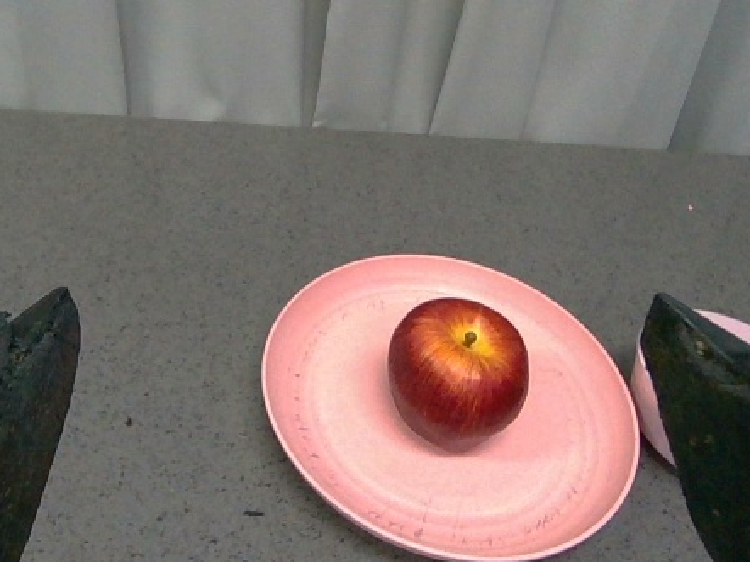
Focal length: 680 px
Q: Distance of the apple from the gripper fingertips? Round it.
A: 11 in
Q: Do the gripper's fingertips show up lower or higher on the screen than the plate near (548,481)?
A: higher
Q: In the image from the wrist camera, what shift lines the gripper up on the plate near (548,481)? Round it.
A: 5 in to the right, then 11 in down
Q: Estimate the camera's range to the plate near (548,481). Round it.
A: 15 in
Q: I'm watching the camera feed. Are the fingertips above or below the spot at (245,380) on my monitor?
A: above
